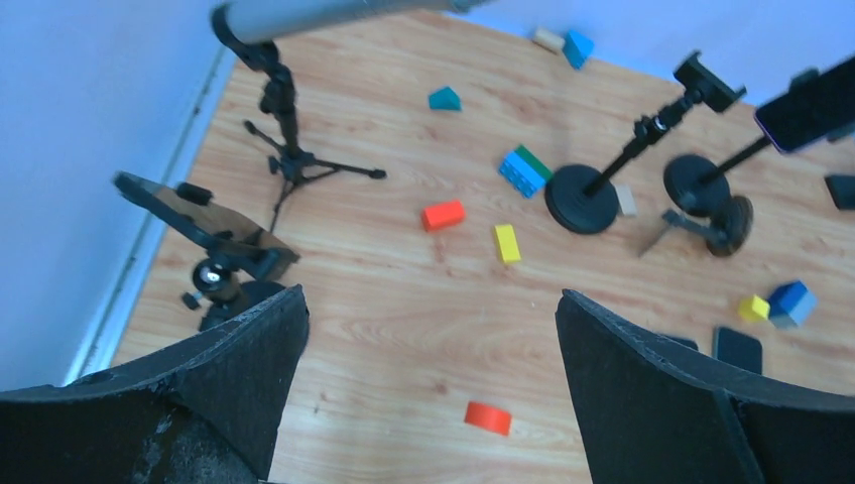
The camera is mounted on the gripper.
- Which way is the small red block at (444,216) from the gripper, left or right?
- Right.
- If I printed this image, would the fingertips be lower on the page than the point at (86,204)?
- Yes.
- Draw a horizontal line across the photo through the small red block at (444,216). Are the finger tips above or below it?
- Below.
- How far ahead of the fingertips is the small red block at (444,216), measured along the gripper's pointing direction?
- Approx. 299 mm.
